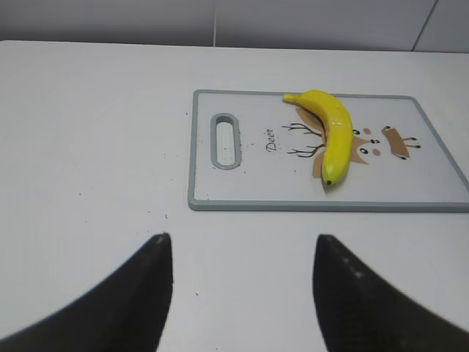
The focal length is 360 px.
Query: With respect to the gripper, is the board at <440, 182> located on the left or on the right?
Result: right
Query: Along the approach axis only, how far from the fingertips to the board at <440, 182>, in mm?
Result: 332 mm
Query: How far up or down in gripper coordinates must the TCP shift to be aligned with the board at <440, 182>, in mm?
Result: 112 mm down
